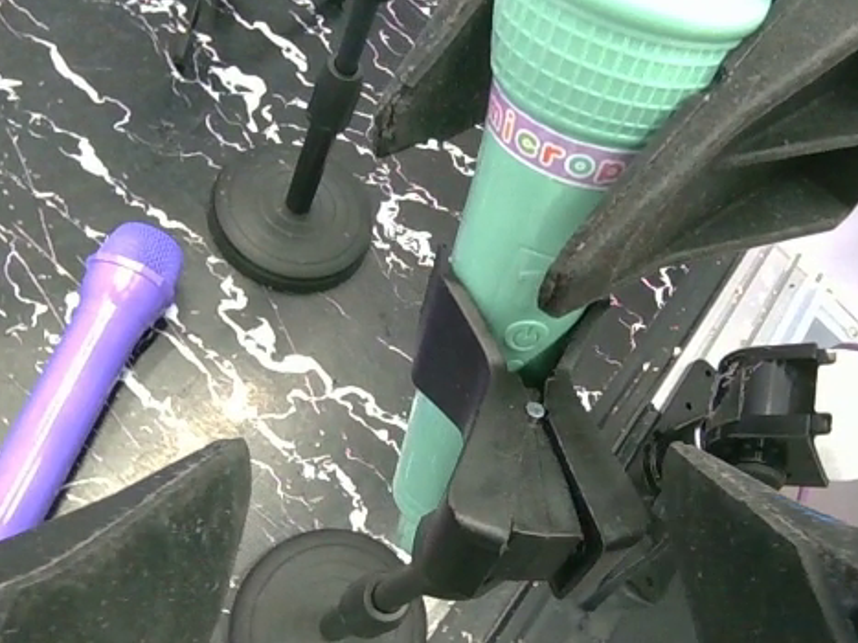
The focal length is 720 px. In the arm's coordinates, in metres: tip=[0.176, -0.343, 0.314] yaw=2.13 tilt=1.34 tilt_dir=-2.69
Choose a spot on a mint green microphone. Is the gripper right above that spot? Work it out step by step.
Mint green microphone: pixel (618, 19)
Going straight down, the gripper lands at: (242, 618)
Gap right in the picture: about -0.006 m, after correcting for the viewing angle (in raw pixels, the point is right of the landing spot)
Gap up in the picture: about 0.043 m
Picture right, in the arm's axes = (cos(yaw), sin(yaw)) = (cos(2.13), sin(2.13)) = (-0.531, 0.848)
Picture up, in the arm's axes = (-sin(yaw), cos(yaw)) = (-0.848, -0.531)
Move = gap right * picture right + gap up * picture up = -0.006 * (-0.531, 0.848) + 0.043 * (-0.848, -0.531) = (-0.033, -0.028) m
New position = tip + move = (0.176, -0.343) + (-0.033, -0.028) = (0.143, -0.371) m
Length of the move = sqrt((-0.033)^2 + (-0.028)^2) = 0.043 m
Lined up (within 0.02 m)? 0.043 >= 0.02, so no
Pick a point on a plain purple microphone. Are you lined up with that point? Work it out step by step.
Plain purple microphone: pixel (129, 285)
Going straight down, the gripper lands at: (242, 618)
Gap right in the picture: about -0.088 m
Gap up in the picture: about 0.163 m
Picture right, in the arm's axes = (cos(yaw), sin(yaw)) = (cos(2.13), sin(2.13)) = (-0.531, 0.848)
Picture up, in the arm's axes = (-sin(yaw), cos(yaw)) = (-0.848, -0.531)
Move = gap right * picture right + gap up * picture up = -0.088 * (-0.531, 0.848) + 0.163 * (-0.848, -0.531) = (-0.091, -0.161) m
New position = tip + move = (0.176, -0.343) + (-0.091, -0.161) = (0.085, -0.504) m
Length of the move = sqrt((-0.091)^2 + (-0.161)^2) = 0.185 m
Lined up (within 0.02 m)? 0.185 >= 0.02, so no
